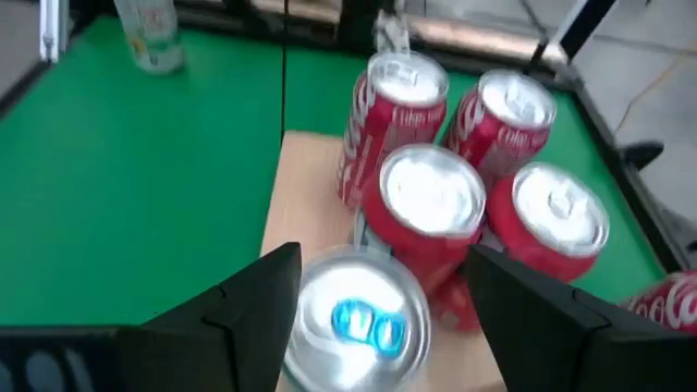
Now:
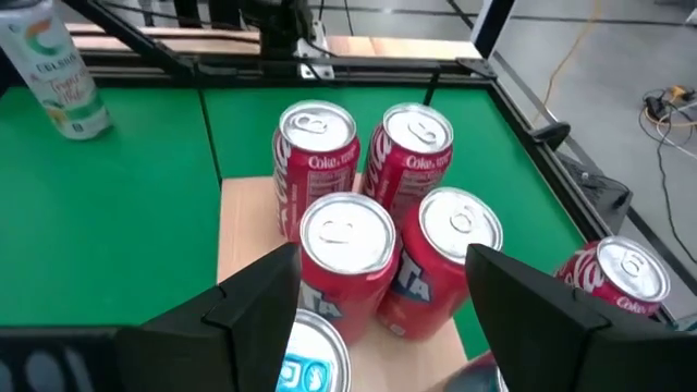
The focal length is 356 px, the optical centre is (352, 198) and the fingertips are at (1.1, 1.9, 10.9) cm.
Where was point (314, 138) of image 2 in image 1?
[402, 88]
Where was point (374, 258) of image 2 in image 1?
[455, 223]
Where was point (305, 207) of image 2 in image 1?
[376, 163]
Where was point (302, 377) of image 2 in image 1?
[372, 328]
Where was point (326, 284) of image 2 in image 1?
[400, 240]
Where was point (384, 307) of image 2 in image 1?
[443, 290]
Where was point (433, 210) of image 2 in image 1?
[528, 186]
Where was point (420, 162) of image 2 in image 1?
[514, 136]
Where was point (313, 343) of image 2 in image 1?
[386, 295]
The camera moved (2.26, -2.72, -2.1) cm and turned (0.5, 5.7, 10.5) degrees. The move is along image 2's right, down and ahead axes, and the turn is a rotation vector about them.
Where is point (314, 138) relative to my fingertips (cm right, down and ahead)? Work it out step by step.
Same point in image 1: (402, 88)
Lens distortion: small
With the camera's turn undone = (402, 88) rotated by (-0.5, -5.7, -10.5) degrees = (346, 88)
Shift in y = 88 - 138 = -50 px
Pixels from centre = 88 - 198 = -110 px
Depth = (focal length × move down - pixels from centre × move ahead) / shift = (356 × (-2.72) - (-110) × (-2.1)) / (-50) = (-968.32 - 231) / (-50) = -1199.32 / (-50) = 24.0 cm
Right of the camera = (x - centre x) × depth / focal length = (314 - 352) × 24.0 / 356 = -2.6 cm
Down from the camera = (y - centre y) × depth / focal length = (138 - 198) × 24.0 / 356 = -4.0 cm
Offset = (right, down, depth) - fingertips = (-2.6, -4.0, 24.0) - (1.1, 1.9, 10.9) = (-3.7, -5.9, 13.1) cm
Between the fingers? no
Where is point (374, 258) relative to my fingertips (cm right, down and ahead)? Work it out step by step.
Same point in image 1: (455, 223)
Lens distortion: small
With the camera's turn undone = (455, 223) rotated by (-0.5, -5.7, -10.5) degrees = (421, 210)
Shift in y = 210 - 258 = -48 px
Pixels from centre = 210 - 198 = 12 px
Depth = (focal length × move down - pixels from centre × move ahead) / shift = (356 × (-2.72) - 12 × (-2.1)) / (-48) = (-968.32 - (-25.2)) / (-48) = -943.12 / (-48) = 19.6 cm
Right of the camera = (x - centre x) × depth / focal length = (374 - 352) × 19.6 / 356 = 1.2 cm
Down from the camera = (y - centre y) × depth / focal length = (258 - 198) × 19.6 / 356 = 3.3 cm
Offset = (right, down, depth) - fingertips = (1.2, 3.3, 19.6) - (1.1, 1.9, 10.9) = (0.1, 1.4, 8.7) cm
Between the fingers? no
